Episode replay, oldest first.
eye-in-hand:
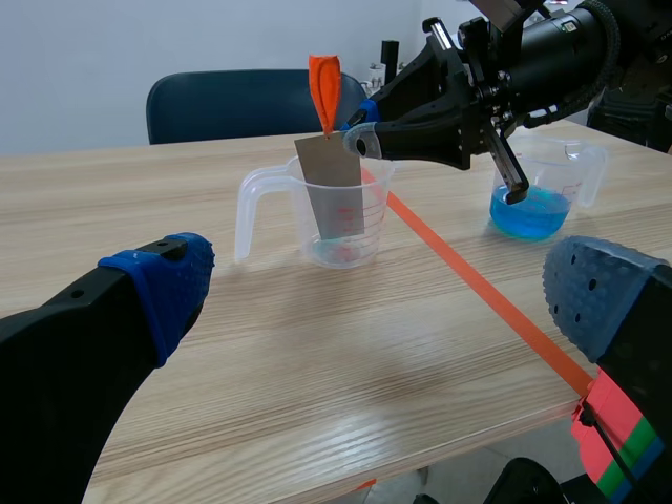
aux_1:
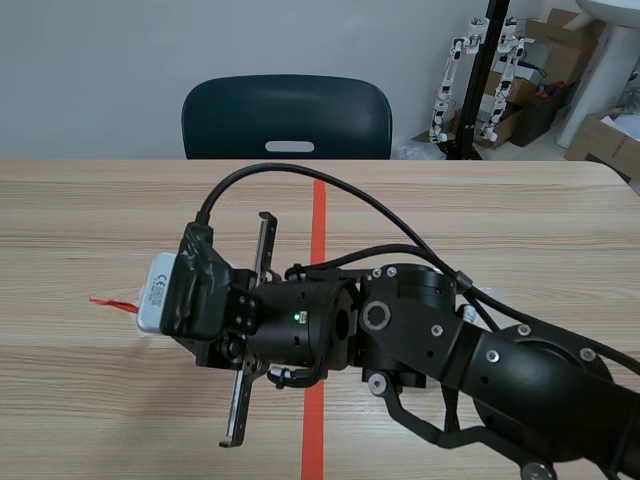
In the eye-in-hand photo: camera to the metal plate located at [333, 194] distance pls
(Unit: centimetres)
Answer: 31.9cm
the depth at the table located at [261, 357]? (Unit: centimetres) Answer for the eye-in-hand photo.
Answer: 28.4cm
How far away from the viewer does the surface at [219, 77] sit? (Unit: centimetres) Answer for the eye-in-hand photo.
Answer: 80.2cm
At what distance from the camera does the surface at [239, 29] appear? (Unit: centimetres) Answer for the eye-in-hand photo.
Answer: 144.9cm
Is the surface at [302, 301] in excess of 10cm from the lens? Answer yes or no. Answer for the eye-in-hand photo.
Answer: Yes
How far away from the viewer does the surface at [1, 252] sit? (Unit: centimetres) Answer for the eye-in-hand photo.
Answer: 37.8cm
